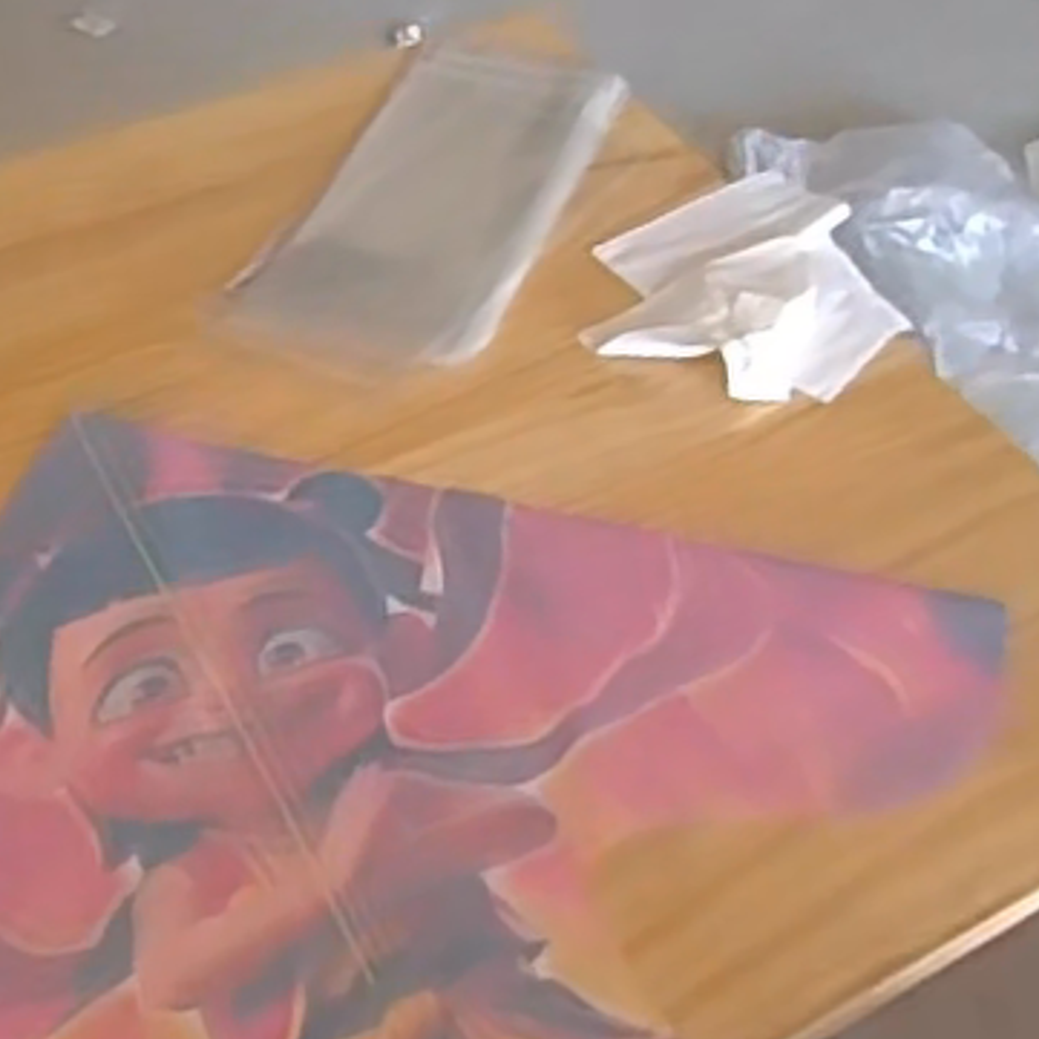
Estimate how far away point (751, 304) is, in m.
1.008
